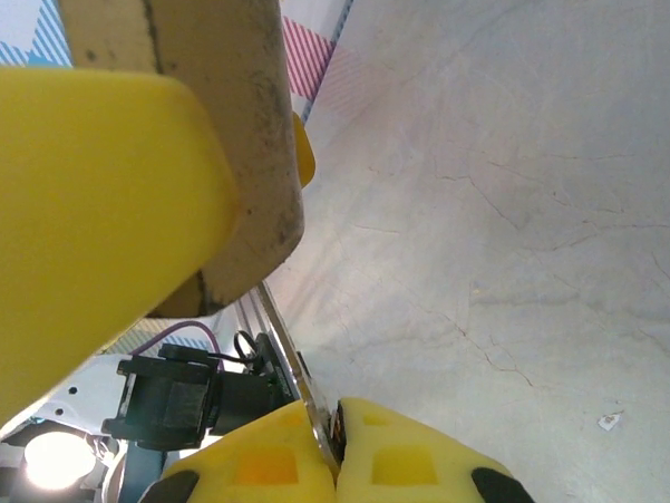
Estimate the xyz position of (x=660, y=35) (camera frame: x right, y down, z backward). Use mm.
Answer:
(148, -98, -202)

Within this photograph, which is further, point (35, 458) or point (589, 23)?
point (35, 458)

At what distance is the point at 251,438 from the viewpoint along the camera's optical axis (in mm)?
72

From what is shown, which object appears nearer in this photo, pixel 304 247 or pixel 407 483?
pixel 407 483

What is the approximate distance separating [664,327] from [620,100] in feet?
0.358

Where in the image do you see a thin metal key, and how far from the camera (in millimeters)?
[332,427], 76 millimeters

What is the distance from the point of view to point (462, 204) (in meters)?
0.287

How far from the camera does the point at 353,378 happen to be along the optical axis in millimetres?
341

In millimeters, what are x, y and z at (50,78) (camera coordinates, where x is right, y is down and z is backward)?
(-20, -12, -31)

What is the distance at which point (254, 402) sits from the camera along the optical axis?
409 mm

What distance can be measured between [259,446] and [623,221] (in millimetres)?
191

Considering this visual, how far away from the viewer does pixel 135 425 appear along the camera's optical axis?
1.135ft

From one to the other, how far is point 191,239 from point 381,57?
1.513 feet

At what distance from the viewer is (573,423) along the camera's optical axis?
188 mm

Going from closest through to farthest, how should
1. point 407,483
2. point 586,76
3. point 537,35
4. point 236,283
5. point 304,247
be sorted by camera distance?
point 236,283 < point 407,483 < point 586,76 < point 537,35 < point 304,247

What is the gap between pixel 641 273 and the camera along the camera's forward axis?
181mm

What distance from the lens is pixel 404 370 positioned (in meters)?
0.292

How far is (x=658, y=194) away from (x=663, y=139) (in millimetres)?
24
